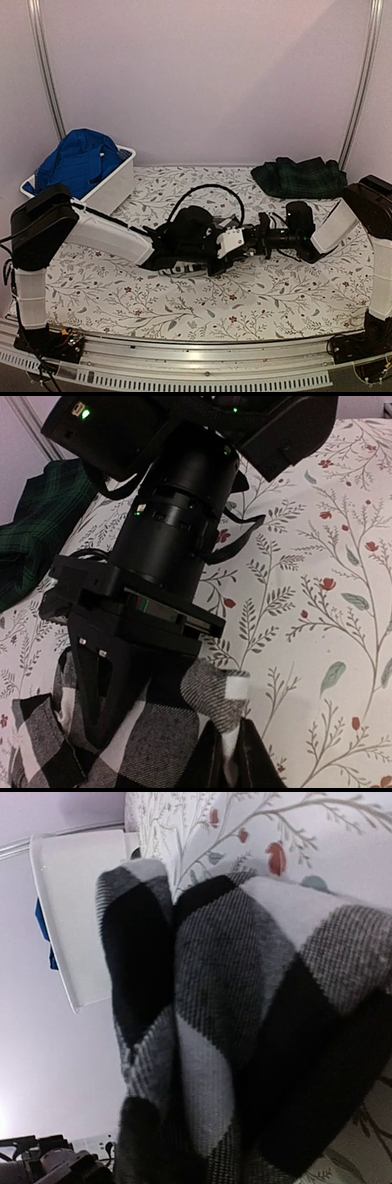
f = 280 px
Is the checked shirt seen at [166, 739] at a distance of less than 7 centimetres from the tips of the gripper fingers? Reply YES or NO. YES
